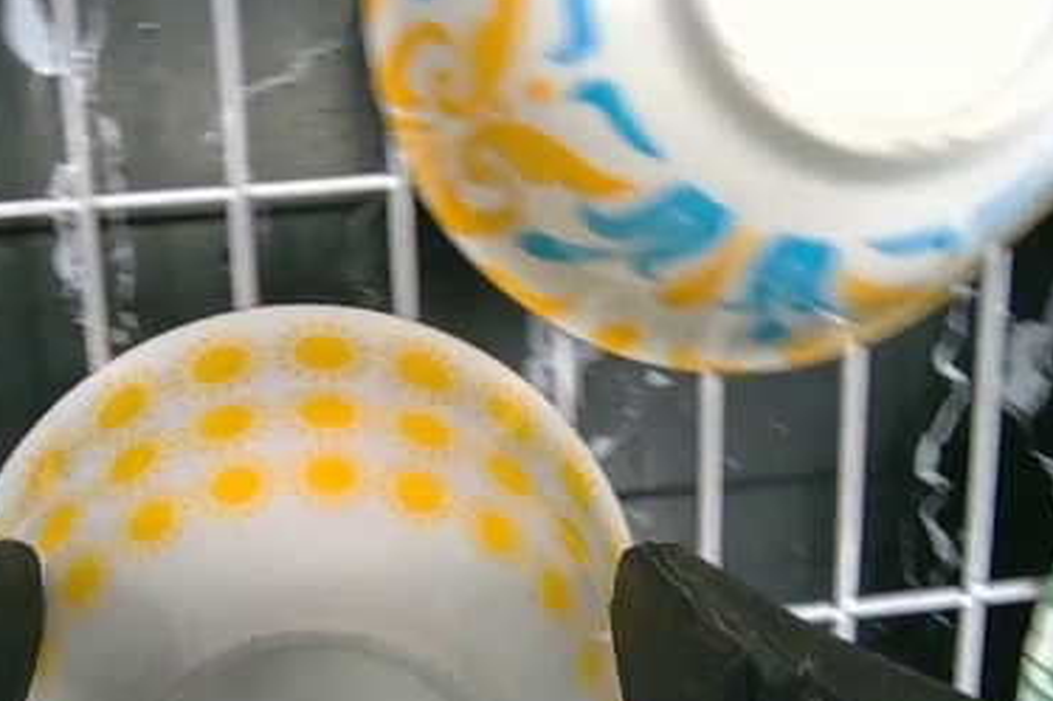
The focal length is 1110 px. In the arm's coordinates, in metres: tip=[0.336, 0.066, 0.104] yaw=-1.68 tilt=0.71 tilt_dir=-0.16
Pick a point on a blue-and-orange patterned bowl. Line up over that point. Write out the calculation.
Blue-and-orange patterned bowl: pixel (753, 35)
Where the gripper would land: (327, 562)
Gap right in the picture ≈ 0.049 m
Gap up in the picture ≈ 0.067 m
Picture right, in the arm's axes = (cos(yaw), sin(yaw)) = (cos(-1.68), sin(-1.68)) = (-0.109, -0.994)
Picture up, in the arm's axes = (-sin(yaw), cos(yaw)) = (0.994, -0.109)
Move = gap right × picture right + gap up × picture up = 0.049 × (-0.109, -0.994) + 0.067 × (0.994, -0.109) = (0.061, -0.056) m
Target = tip + move = (0.336, 0.066) + (0.061, -0.056) = (0.397, 0.010) m
Length of the move = √(0.061² + (-0.056)²) = 0.083 m
Lined up to begin with (within 0.02 m)? 0.083 ≥ 0.02, so no
